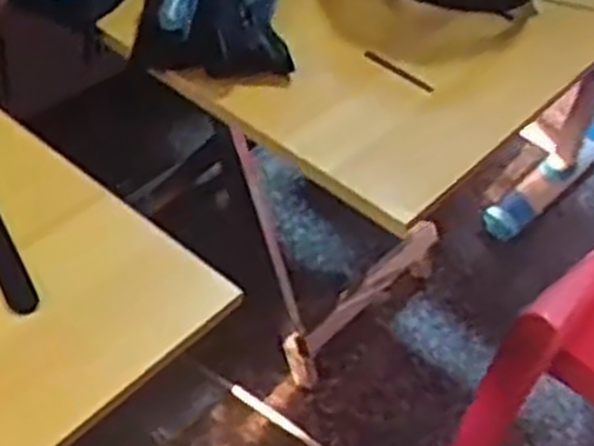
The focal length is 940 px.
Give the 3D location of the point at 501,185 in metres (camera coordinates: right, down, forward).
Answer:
(0.333, -0.063, 1.573)

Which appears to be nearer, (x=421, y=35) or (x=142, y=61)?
(x=142, y=61)

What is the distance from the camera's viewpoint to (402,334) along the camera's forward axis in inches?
52.17

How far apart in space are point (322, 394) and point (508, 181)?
0.537 metres

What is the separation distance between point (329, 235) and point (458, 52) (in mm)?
516

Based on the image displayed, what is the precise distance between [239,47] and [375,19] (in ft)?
0.647

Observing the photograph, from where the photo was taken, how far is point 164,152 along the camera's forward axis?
1.360 m

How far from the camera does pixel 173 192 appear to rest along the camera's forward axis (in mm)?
1233

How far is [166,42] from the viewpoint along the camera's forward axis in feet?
2.558

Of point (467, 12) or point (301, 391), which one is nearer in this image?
point (467, 12)

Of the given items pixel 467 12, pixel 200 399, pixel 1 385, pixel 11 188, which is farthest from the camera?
pixel 200 399

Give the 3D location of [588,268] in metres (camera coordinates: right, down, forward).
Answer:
(0.254, 0.039, 0.855)

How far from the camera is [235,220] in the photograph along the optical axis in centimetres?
125.2

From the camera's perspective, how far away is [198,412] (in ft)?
3.735

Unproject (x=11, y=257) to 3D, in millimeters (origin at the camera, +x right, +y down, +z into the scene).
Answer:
(-178, 22, 574)

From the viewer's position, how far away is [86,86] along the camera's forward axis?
1.362 metres

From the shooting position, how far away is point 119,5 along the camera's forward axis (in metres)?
0.827

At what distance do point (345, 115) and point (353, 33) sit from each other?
9.0 cm

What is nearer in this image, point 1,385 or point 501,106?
point 1,385

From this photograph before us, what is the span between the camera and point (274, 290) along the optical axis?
120.6 cm

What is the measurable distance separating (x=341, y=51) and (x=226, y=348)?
48.5cm

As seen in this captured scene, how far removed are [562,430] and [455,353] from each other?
0.542ft

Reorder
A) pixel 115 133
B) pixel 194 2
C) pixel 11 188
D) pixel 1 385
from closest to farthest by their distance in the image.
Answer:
pixel 1 385
pixel 11 188
pixel 194 2
pixel 115 133
